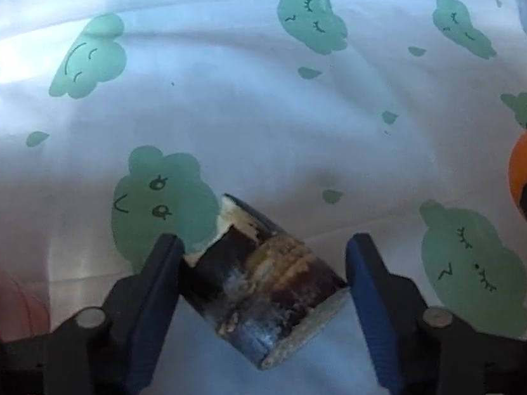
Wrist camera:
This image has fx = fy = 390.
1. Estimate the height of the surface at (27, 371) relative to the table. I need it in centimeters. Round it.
5 cm
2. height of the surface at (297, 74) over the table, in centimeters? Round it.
0 cm
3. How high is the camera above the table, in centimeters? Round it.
13 cm
